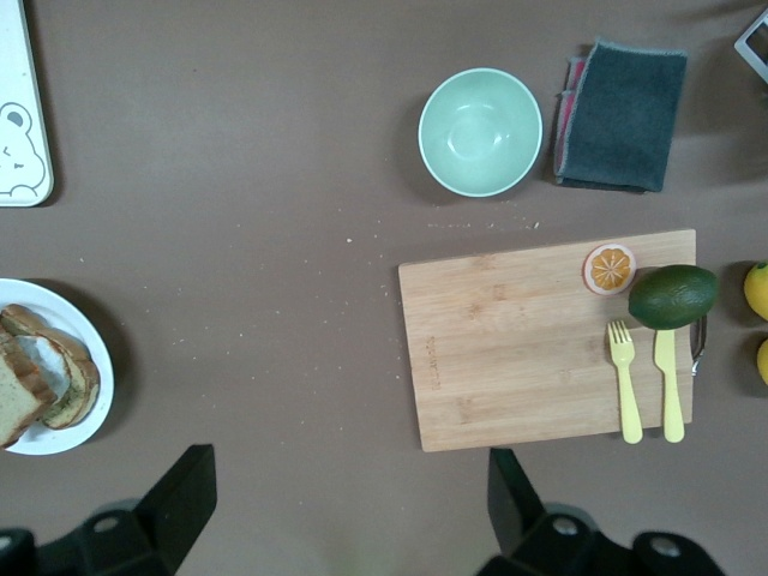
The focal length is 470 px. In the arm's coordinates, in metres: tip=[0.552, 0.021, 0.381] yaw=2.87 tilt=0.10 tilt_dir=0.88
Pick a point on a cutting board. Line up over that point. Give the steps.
Cutting board: at (510, 354)
Where the gripper would land: (388, 273)
Error right in the picture ≈ 0.143 m
Error up in the picture ≈ -0.094 m
Picture right, in the arm's axes = (cos(yaw), sin(yaw)) = (cos(2.87), sin(2.87)) = (-0.963, 0.268)
Picture up, in the arm's axes = (-sin(yaw), cos(yaw)) = (-0.268, -0.963)
Move = error right × picture right + error up × picture up = 0.143 × (-0.963, 0.268) + (-0.094) × (-0.268, -0.963) = (-0.113, 0.129) m
New position = tip + move = (0.552, 0.021) + (-0.113, 0.129) = (0.439, 0.150) m
Distance to move = √((-0.113)² + 0.129²) = 0.171 m
Already lined up (within 0.02 m)? 0.171 ≥ 0.02, so no
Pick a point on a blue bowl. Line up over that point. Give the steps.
Blue bowl: at (481, 119)
Where the gripper would land: (388, 273)
Error right in the picture ≈ 0.100 m
Error up in the picture ≈ 0.166 m
Picture right, in the arm's axes = (cos(yaw), sin(yaw)) = (cos(2.87), sin(2.87)) = (-0.963, 0.268)
Picture up, in the arm's axes = (-sin(yaw), cos(yaw)) = (-0.268, -0.963)
Move = error right × picture right + error up × picture up = 0.100 × (-0.963, 0.268) + 0.166 × (-0.268, -0.963) = (-0.141, -0.133) m
New position = tip + move = (0.552, 0.021) + (-0.141, -0.133) = (0.411, -0.112) m
Distance to move = √((-0.141)² + (-0.133)²) = 0.194 m
Already lined up (within 0.02 m)? 0.194 ≥ 0.02, so no
